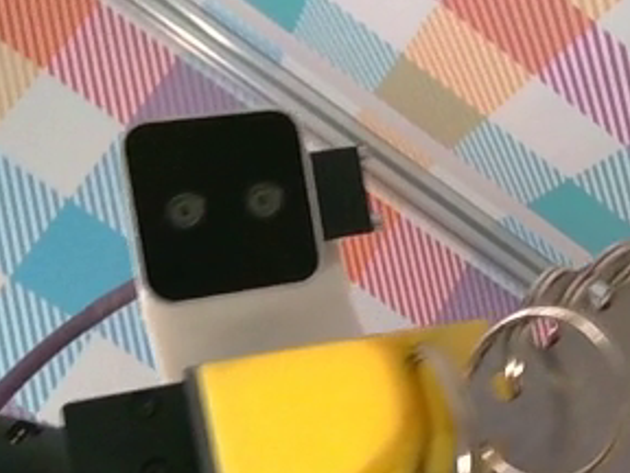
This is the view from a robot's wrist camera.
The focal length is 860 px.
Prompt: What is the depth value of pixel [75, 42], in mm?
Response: 843mm or so.

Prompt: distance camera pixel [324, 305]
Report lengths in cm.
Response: Maybe 20.5cm.

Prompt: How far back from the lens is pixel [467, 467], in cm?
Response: That's 11.1cm.

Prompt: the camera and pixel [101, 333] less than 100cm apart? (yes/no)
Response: Yes.

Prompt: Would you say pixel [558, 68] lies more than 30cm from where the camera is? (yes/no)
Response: Yes.

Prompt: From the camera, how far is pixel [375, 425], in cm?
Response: Depth: 11.2cm.

